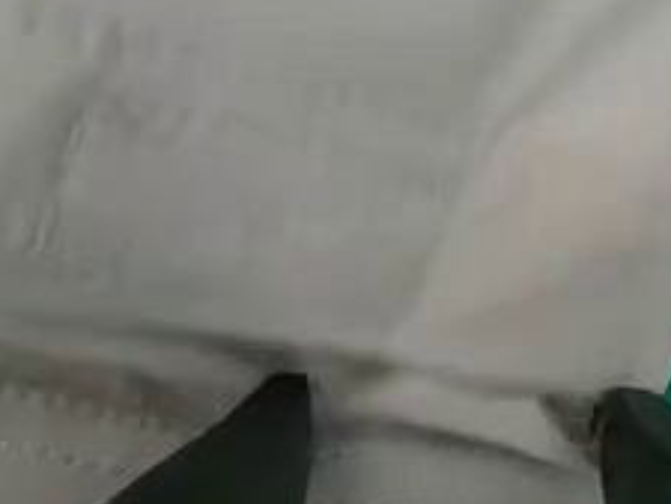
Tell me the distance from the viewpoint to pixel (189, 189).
9.9 centimeters.

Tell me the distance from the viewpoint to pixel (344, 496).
11.0 centimeters.

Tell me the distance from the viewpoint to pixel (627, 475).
9.6 centimeters.

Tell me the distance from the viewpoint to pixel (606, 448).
10.3 centimeters.

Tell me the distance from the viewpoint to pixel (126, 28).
9.5 centimeters.

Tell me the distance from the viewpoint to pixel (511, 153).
10.2 centimeters.

